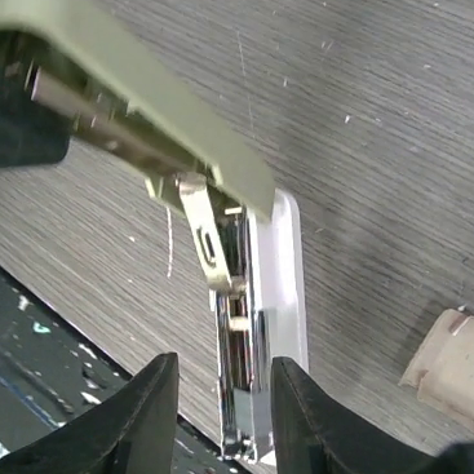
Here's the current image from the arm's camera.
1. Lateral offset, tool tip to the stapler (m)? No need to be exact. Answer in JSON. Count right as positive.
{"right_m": -0.03}
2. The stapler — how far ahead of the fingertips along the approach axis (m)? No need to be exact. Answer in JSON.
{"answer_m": 0.02}
